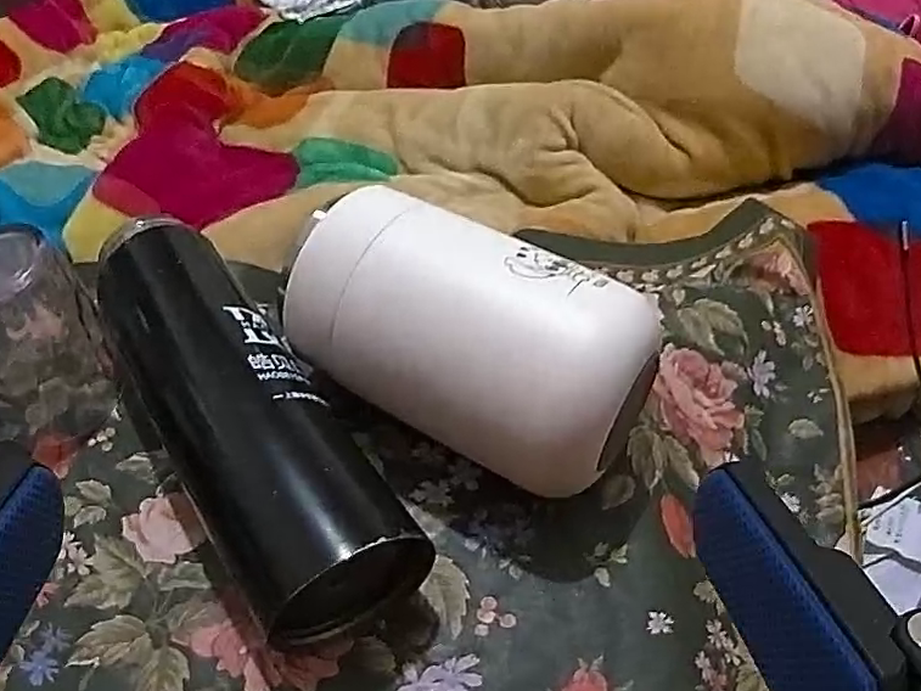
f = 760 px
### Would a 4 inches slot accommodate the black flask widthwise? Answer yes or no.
yes

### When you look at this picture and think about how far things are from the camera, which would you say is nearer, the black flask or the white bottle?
the black flask

